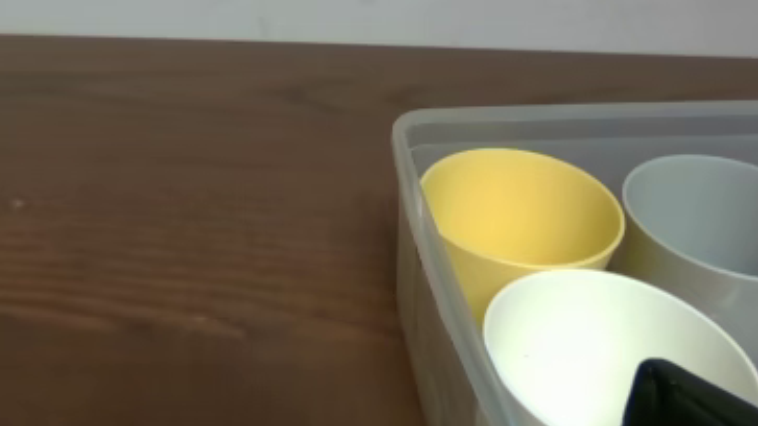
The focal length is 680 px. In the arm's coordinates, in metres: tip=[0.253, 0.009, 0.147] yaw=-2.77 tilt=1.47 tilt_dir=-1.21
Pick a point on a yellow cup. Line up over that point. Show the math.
Yellow cup: pixel (527, 214)
Where the gripper would land: below the image
Gap right in the image ≈ 0.107 m
Gap up in the image ≈ 0.174 m
Image right, in the arm's axes = (cos(yaw), sin(yaw)) = (cos(-2.77), sin(-2.77)) = (-0.932, -0.363)
Image up, in the arm's axes = (-sin(yaw), cos(yaw)) = (0.363, -0.932)
Move = gap right * image right + gap up * image up = 0.107 * (-0.932, -0.363) + 0.174 * (0.363, -0.932) = (-0.037, -0.201) m
Goal = tip + move = (0.253, 0.009) + (-0.037, -0.201) = (0.216, -0.192) m
Length of the move = sqrt((-0.037)^2 + (-0.201)^2) = 0.204 m
Already lined up (within 0.02 m)? 0.204 >= 0.02, so no
